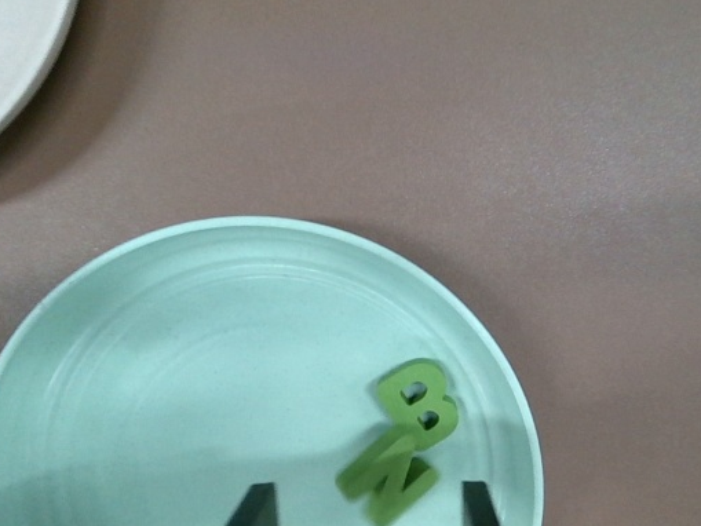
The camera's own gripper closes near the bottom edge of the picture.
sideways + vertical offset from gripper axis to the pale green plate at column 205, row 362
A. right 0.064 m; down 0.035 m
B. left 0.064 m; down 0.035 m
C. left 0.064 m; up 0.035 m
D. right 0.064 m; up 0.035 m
C
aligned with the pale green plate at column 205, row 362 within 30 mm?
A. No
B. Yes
A
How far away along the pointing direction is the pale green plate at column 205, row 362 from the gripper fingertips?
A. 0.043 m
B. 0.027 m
A
